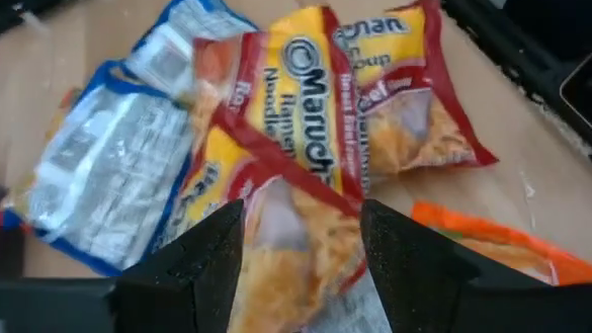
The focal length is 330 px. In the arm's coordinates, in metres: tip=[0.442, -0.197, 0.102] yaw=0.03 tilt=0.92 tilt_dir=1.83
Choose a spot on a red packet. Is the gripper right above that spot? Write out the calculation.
Red packet: at (293, 242)
Where the gripper would land: (315, 234)
Gap right in the picture ≈ -0.008 m
Gap up in the picture ≈ -0.003 m
Picture right, in the arm's axes = (cos(yaw), sin(yaw)) = (cos(0.03), sin(0.03)) = (1.000, 0.030)
Picture up, in the arm's axes = (-sin(yaw), cos(yaw)) = (-0.030, 1.000)
Move = gap right × picture right + gap up × picture up = -0.008 × (1.000, 0.030) + (-0.003) × (-0.030, 1.000) = (-0.008, -0.003) m
Target = tip + move = (0.442, -0.197) + (-0.008, -0.003) = (0.434, -0.200) m
Distance to move = √((-0.008)² + (-0.003)²) = 0.009 m
Lined up (within 0.02 m)? 0.009 < 0.02, so yes
